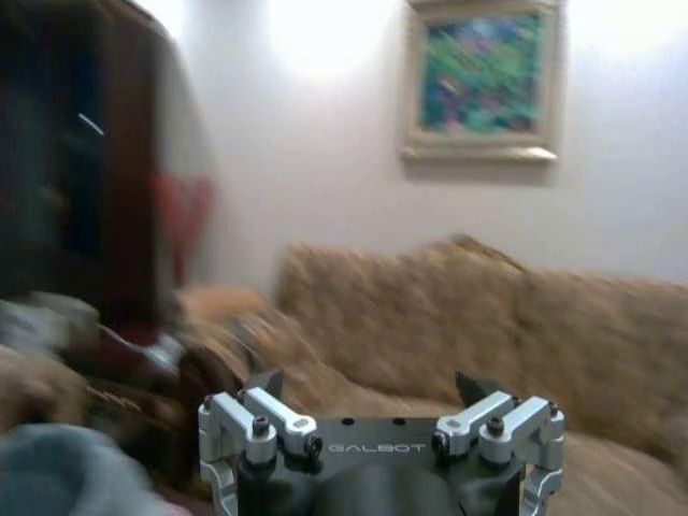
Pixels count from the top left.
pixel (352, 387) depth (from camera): 172.7cm.
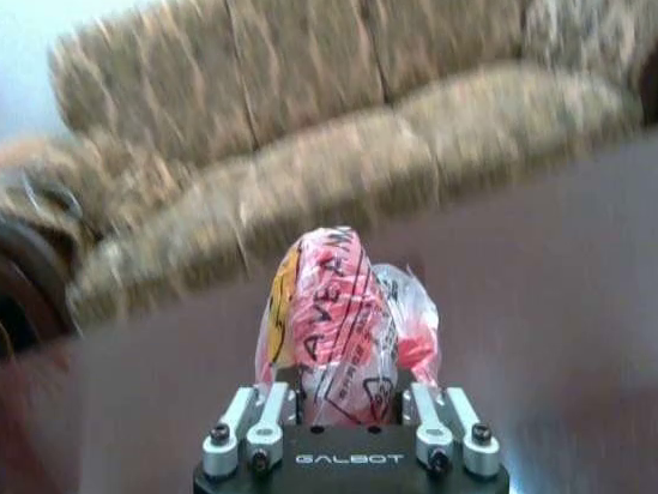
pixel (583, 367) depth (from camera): 39.1cm.
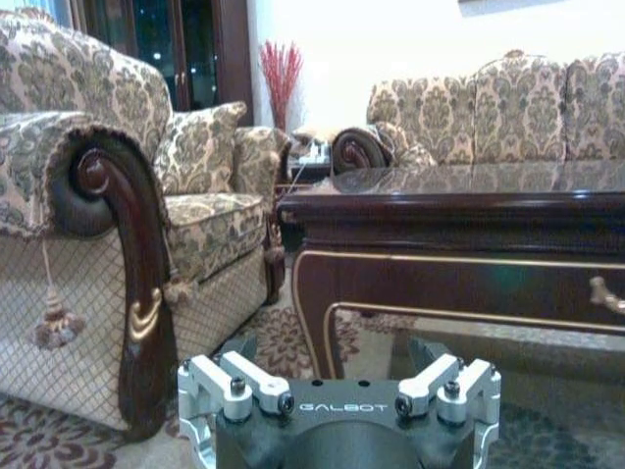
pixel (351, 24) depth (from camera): 265.3cm.
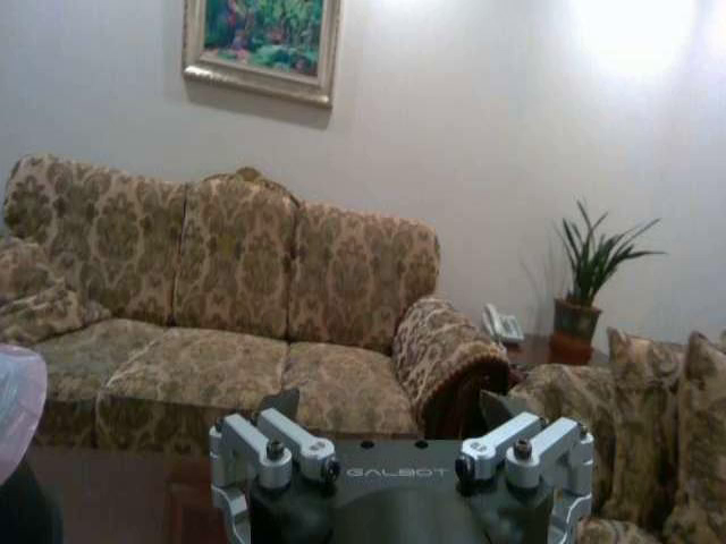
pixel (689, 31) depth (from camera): 227.6cm.
